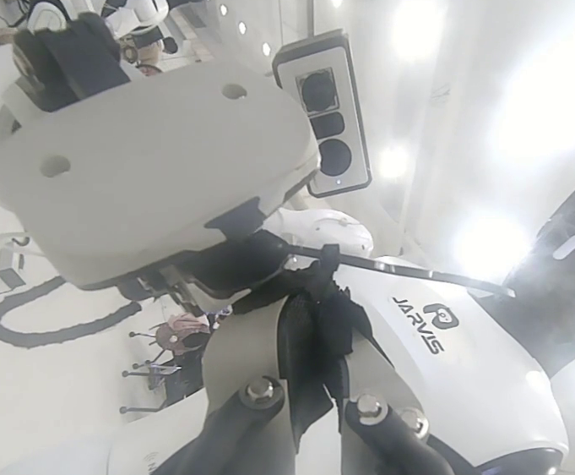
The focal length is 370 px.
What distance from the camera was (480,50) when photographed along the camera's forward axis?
3.951 m

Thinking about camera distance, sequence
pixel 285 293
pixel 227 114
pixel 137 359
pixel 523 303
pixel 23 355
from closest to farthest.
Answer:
pixel 227 114 < pixel 285 293 < pixel 523 303 < pixel 23 355 < pixel 137 359

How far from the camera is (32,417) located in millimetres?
1806

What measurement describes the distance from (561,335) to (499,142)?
412.4 cm

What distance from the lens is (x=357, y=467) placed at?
0.256 feet

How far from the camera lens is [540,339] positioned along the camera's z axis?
0.406 metres

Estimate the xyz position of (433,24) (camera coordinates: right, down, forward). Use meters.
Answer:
(1.584, -2.161, 4.347)

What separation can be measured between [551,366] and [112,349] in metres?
3.429

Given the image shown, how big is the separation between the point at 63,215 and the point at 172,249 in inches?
0.86

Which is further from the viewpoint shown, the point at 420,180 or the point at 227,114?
the point at 420,180

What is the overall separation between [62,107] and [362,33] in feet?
19.255

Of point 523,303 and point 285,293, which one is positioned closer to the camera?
point 285,293

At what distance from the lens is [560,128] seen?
334.2 cm

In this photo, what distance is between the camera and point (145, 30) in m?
2.444

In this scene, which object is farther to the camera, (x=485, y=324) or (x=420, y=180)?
(x=420, y=180)

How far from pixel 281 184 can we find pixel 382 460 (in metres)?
0.063

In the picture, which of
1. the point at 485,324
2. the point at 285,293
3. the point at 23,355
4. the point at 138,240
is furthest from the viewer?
the point at 23,355

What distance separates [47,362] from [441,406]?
2455 millimetres

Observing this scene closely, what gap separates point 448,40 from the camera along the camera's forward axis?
4287 mm

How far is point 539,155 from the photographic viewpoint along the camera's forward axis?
140.39 inches

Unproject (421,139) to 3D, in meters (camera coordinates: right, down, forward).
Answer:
(1.731, -1.156, 4.918)

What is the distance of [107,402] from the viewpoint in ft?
8.797

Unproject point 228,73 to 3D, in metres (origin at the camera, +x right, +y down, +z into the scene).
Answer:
(-0.014, -0.039, 0.105)
